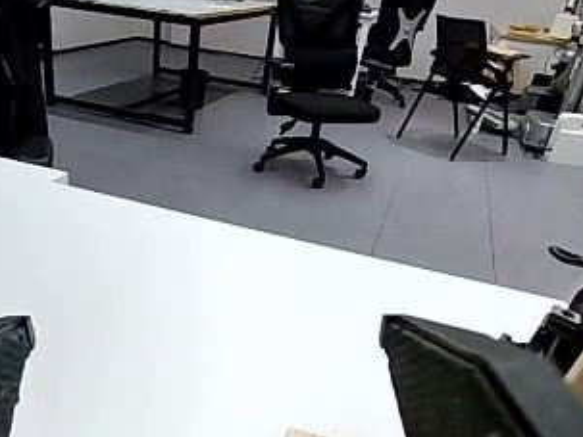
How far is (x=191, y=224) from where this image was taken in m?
0.774

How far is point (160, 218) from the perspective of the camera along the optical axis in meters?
0.773

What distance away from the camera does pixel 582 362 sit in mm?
179

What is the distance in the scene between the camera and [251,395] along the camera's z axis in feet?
1.580

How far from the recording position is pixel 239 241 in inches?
29.34

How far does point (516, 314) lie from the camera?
0.683m

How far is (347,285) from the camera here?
680 mm

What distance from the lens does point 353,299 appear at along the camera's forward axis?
65.4 cm

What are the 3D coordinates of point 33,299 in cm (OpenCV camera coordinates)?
(-26.0, 8.0, 55.2)

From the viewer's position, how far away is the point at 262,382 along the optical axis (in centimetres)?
50.1

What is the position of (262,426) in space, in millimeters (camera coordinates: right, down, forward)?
(-22, 165, 450)
